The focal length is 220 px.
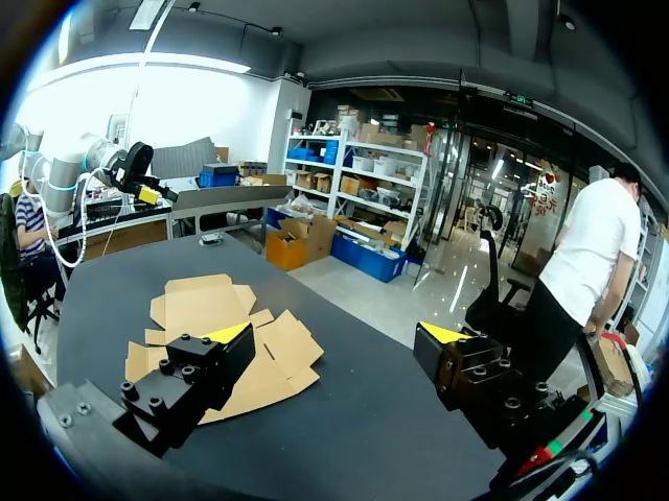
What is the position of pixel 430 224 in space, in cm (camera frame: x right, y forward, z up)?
(102.6, 227.2, 28.6)

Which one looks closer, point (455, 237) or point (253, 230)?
point (253, 230)

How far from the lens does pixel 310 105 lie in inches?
139.24

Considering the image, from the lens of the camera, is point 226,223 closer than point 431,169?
No

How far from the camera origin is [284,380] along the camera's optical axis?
12.27 inches

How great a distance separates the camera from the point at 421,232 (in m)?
2.467

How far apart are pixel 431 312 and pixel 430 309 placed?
50 mm

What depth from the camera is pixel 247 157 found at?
3.257 metres

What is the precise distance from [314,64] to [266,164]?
6.141 feet

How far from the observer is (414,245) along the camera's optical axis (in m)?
2.437

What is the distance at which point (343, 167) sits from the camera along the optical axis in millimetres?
2770

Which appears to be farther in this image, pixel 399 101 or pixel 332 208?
pixel 399 101

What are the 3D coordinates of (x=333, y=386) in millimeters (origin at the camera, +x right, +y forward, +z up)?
(-5, 320, -228)

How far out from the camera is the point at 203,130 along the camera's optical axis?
2.502m

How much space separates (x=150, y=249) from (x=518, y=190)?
3305 millimetres

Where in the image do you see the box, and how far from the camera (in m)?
[204, 307], 0.423 m

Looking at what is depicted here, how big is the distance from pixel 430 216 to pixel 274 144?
106.10 inches

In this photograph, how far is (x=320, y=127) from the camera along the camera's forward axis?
299.6 cm
